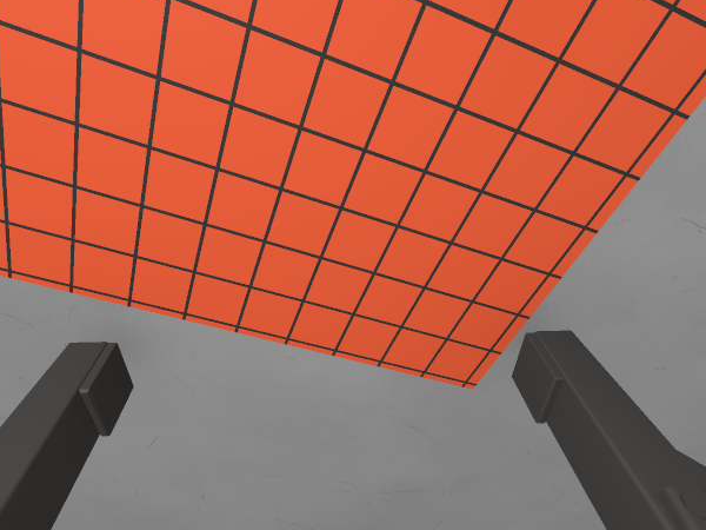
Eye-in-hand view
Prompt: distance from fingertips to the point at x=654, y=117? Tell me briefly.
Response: Around 0.090 m to the point at x=654, y=117.

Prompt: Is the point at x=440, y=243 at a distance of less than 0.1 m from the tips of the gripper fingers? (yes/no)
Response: Yes.

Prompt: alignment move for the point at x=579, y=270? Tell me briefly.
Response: Approximately 0.064 m to the right and 0.022 m up.

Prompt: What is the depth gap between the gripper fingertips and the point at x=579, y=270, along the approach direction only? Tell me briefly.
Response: Around 0.007 m to go.

